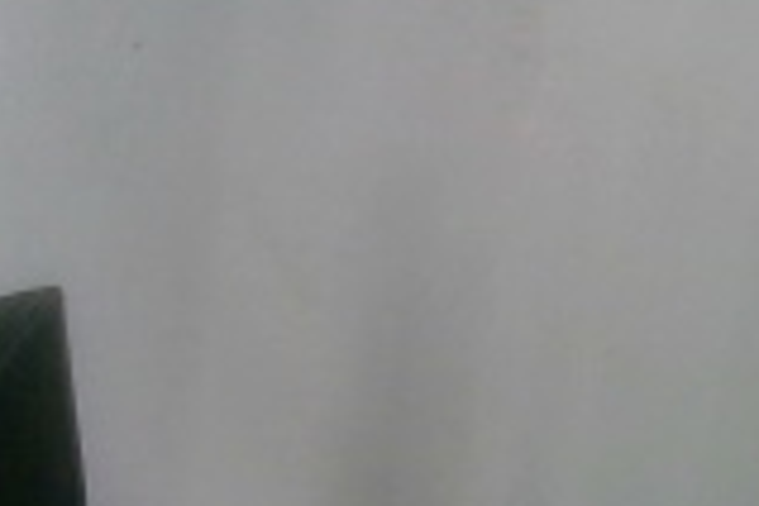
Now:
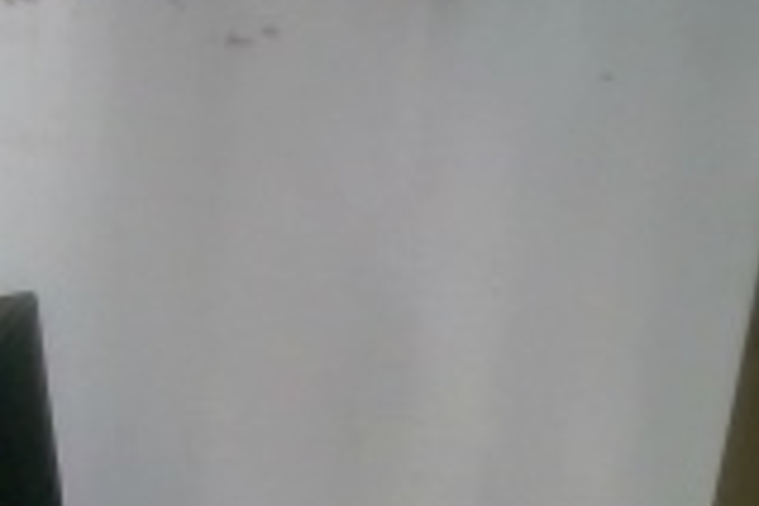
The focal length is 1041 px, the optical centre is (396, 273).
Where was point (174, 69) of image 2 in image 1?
out of view
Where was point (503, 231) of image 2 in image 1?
out of view
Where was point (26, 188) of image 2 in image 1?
out of view
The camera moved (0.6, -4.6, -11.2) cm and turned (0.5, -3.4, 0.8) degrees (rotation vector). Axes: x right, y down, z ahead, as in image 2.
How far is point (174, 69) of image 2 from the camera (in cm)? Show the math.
In image 1: out of view, so can't triangulate
Estimated depth: about 30.6 cm
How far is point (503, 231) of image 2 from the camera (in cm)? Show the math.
In image 1: out of view, so can't triangulate
Estimated depth: about 31.1 cm
